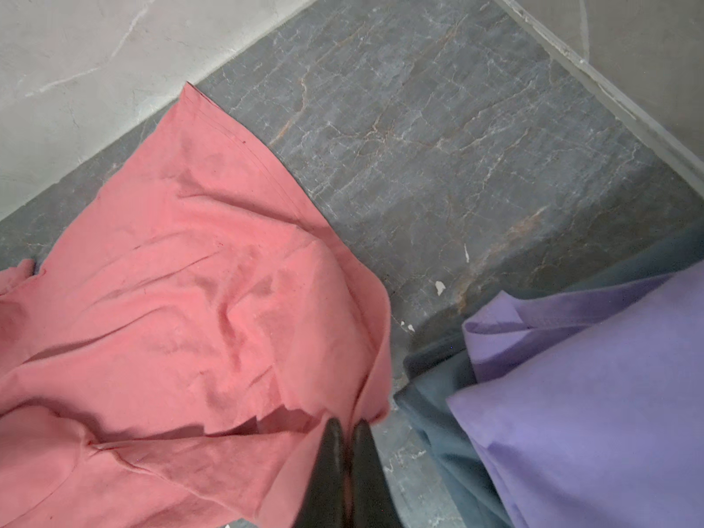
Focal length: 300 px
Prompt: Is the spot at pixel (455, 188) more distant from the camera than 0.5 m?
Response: Nope

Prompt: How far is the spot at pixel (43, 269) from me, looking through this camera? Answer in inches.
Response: 14.6 in

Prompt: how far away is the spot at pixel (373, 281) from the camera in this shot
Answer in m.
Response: 0.245 m

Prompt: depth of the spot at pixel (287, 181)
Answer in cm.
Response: 31.0 cm

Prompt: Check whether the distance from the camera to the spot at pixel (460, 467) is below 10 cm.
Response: Nope

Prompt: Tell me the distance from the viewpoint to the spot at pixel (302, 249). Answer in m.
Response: 0.269 m

